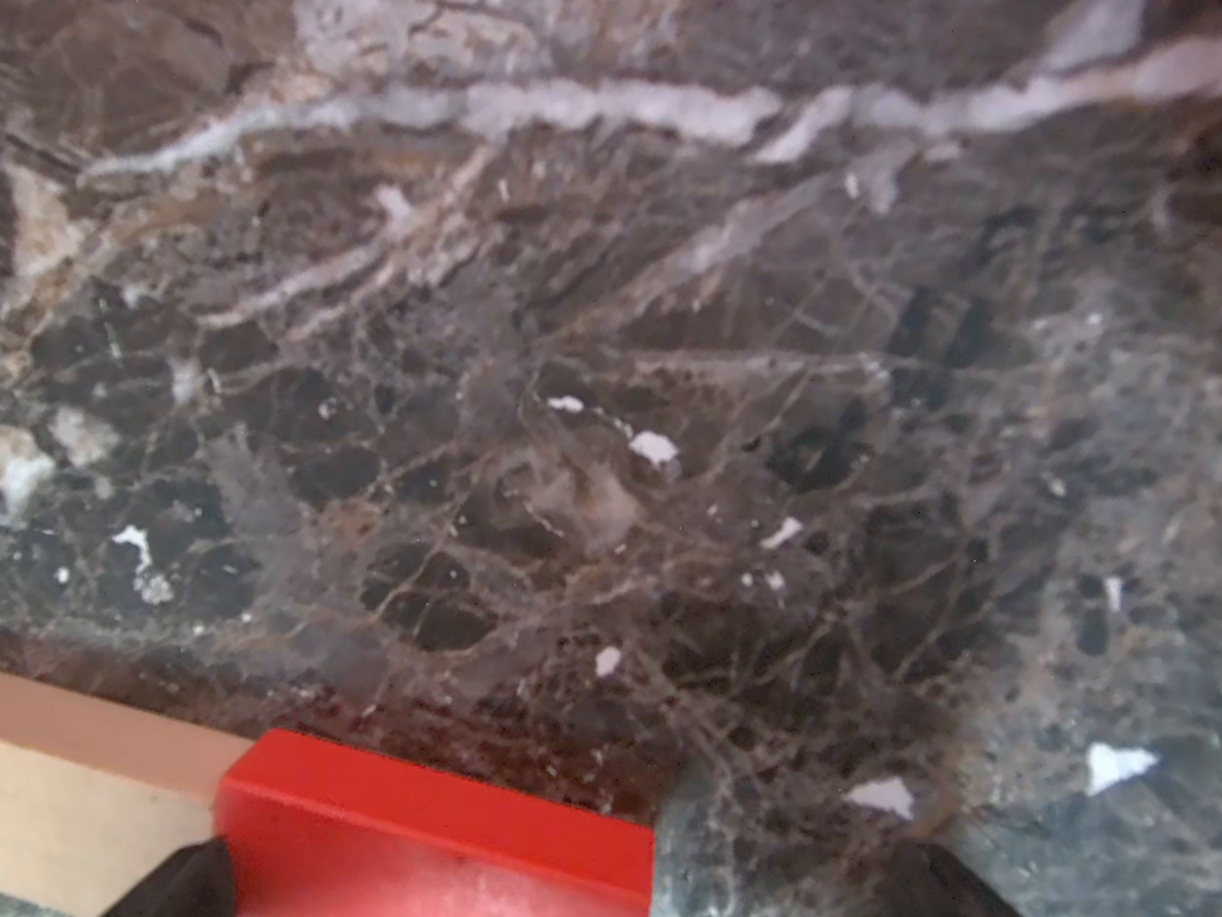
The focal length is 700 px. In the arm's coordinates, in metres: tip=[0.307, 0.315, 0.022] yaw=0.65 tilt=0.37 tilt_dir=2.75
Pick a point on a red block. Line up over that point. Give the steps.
Red block: pixel (440, 906)
Going straight down, the gripper lands at: (556, 878)
Offset right in the picture ≈ -0.015 m
Offset up in the picture ≈ -0.001 m
Picture right, in the arm's axes = (cos(yaw), sin(yaw)) = (cos(0.65), sin(0.65)) = (0.796, 0.605)
Picture up, in the arm's axes = (-sin(yaw), cos(yaw)) = (-0.605, 0.796)
Move = offset right × picture right + offset up × picture up = -0.015 × (0.796, 0.605) + (-0.001) × (-0.605, 0.796) = (-0.011, -0.010) m
Target = tip + move = (0.307, 0.315) + (-0.011, -0.010) = (0.296, 0.305) m
Length of the move = √((-0.011)² + (-0.010)²) = 0.015 m
Lined up before moving (within 0.02 m)? 0.015 < 0.02, so yes
